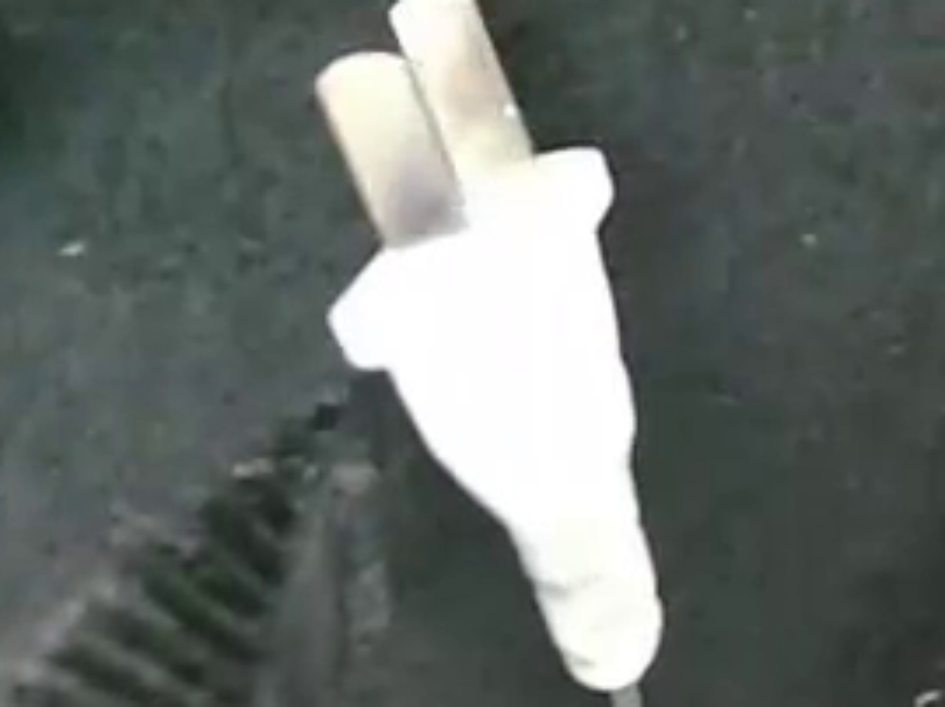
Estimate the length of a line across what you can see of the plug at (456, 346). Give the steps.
Real size ≈ 1.9 cm
Opposite edges: (349, 359), (617, 328)
Size in the image = √((617 − 349)² + (359 − 328)²) = 270 px
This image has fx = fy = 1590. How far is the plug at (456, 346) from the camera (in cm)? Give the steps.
Distance = focal length × real size ÷ size in the image = 1590 × 1.9 ÷ 270 = 11.2 cm
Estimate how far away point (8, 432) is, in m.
0.121
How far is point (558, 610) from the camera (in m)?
0.126
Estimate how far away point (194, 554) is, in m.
0.101
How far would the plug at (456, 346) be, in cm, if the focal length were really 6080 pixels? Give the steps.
Distance = focal length × real size ÷ size in the image = 6080 × 1.9 ÷ 270 = 42.8 cm
